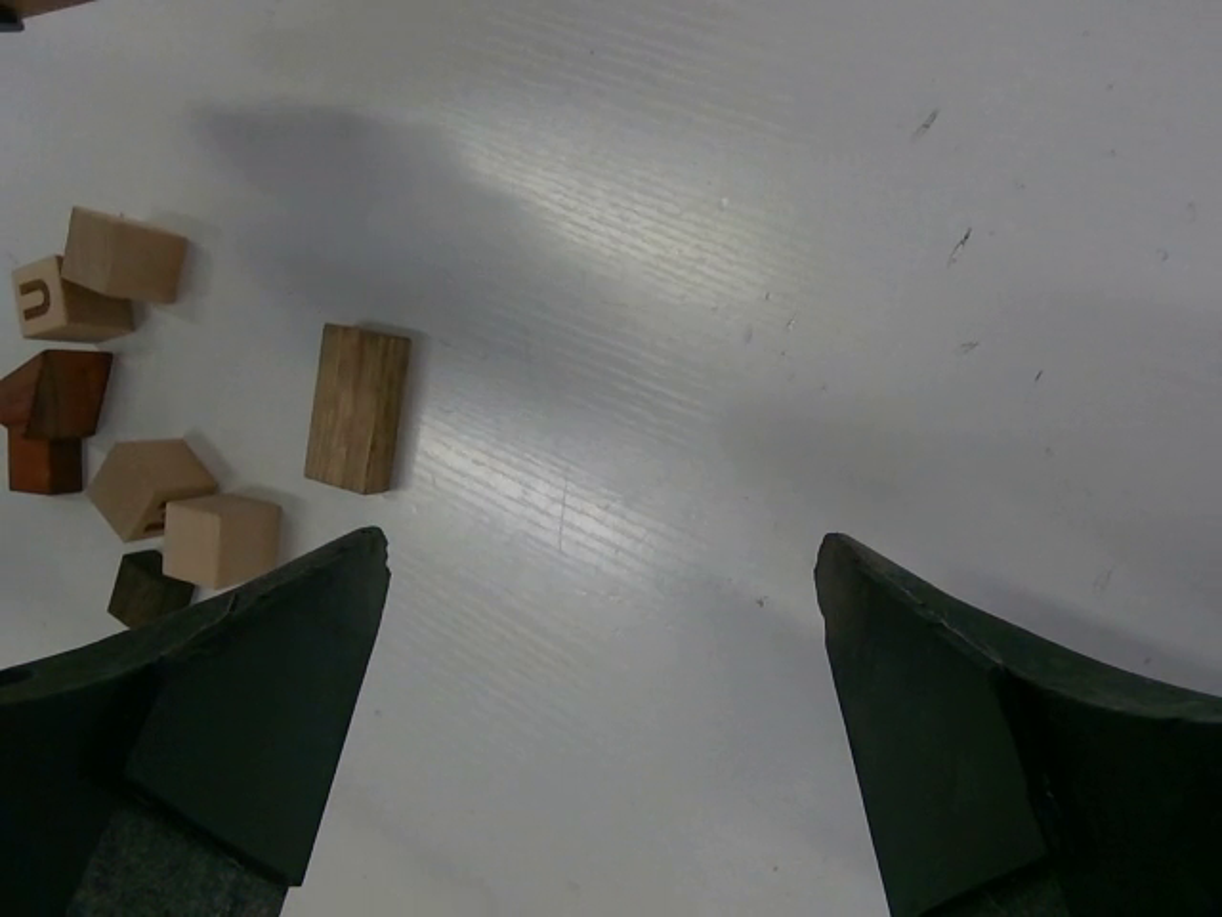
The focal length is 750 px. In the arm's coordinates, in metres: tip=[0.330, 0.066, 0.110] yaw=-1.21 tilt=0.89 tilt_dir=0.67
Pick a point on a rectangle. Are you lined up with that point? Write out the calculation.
Rectangle: at (359, 407)
Going straight down, the gripper lands at: (722, 499)
Offset right in the image ≈ -0.130 m
Offset up in the image ≈ 0.030 m
Image right, in the arm's axes = (cos(yaw), sin(yaw)) = (cos(-1.21), sin(-1.21)) = (0.353, -0.936)
Image up, in the arm's axes = (-sin(yaw), cos(yaw)) = (0.936, 0.353)
Move = offset right · image right + offset up · image up = -0.130 · (0.353, -0.936) + 0.030 · (0.936, 0.353) = (-0.018, 0.132) m
New position = tip + move = (0.330, 0.066) + (-0.018, 0.132) = (0.312, 0.198) m
Distance to move = √((-0.018)² + 0.132²) = 0.133 m
Lined up (within 0.02 m)? 0.133 ≥ 0.02, so no
